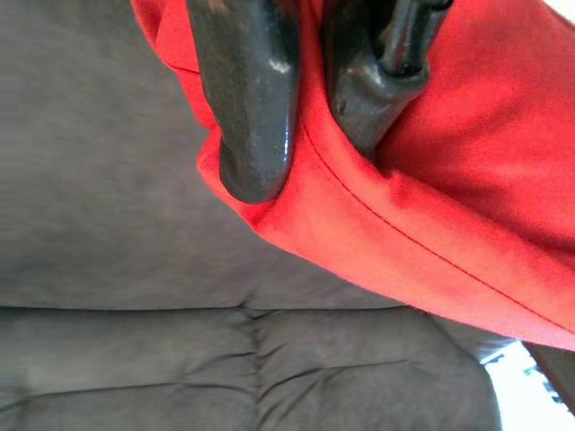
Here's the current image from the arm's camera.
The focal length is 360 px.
**Question:** For the spot at pixel [142, 187] and the spot at pixel [457, 108], whose distance to the camera is larger?
**Answer:** The spot at pixel [142, 187]

**Question:** Which one is closer up, the spot at pixel [132, 75] or the spot at pixel [310, 397]?
**Answer:** The spot at pixel [132, 75]

**Question:** distance from camera to the spot at pixel [273, 368]?
**Answer:** 722mm

**Question:** Is the spot at pixel [554, 180] out past 59mm from the camera?
**Answer:** Yes

**Question:** What's the z-distance of the spot at pixel [67, 115] from the camera?
**Answer:** 339mm

**Question:** Could you work out the distance between the spot at pixel [457, 108] and the spot at pixel [132, 75]?
**Answer:** 334mm

